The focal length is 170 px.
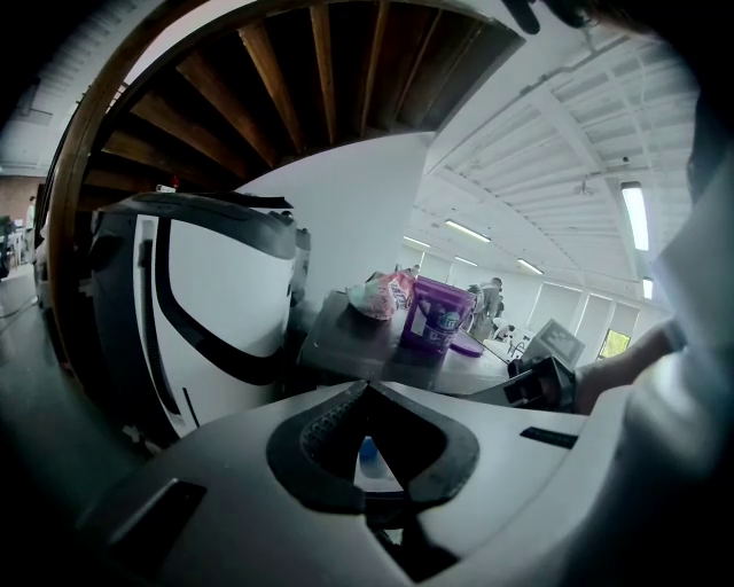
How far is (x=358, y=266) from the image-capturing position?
1667 mm

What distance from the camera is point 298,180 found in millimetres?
1345

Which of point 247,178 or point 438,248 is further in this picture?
point 438,248

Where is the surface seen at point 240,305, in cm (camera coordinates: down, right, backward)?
(2.3, -29.7, -36.4)

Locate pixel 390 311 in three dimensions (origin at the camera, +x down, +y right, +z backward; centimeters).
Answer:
(4.9, 8.1, -54.8)

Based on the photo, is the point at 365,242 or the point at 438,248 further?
the point at 438,248

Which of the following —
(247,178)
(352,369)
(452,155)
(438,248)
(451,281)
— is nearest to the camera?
(352,369)

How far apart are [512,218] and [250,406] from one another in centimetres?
393.0

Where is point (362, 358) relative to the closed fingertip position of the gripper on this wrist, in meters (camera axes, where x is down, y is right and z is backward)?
(0.057, -0.011, -0.189)

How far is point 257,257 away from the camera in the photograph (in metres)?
0.359

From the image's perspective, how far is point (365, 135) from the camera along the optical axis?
49.32 inches

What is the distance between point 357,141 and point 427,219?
3.017 metres

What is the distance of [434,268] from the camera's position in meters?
4.542

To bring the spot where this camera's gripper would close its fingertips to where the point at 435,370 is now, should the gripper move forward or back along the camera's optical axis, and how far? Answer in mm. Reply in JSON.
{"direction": "forward", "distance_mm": 212}

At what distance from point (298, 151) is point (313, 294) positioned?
132.1 centimetres

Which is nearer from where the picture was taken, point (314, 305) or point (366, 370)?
point (366, 370)

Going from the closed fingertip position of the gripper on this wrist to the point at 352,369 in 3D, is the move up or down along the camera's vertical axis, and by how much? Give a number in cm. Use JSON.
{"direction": "down", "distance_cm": 6.1}

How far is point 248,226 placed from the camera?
337 mm

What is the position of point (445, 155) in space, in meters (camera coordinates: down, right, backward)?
(-1.542, 0.881, -1.493)

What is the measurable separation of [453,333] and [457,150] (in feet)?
6.556

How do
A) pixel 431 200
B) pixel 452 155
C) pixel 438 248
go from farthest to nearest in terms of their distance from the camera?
pixel 438 248 > pixel 431 200 > pixel 452 155

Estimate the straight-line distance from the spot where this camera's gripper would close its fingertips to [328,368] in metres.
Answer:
0.157

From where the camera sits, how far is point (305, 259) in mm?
1205

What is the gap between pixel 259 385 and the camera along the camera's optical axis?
17.22 inches

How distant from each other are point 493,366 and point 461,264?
4962 mm

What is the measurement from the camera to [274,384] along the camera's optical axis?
1.678 ft

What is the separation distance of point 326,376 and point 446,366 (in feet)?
0.881
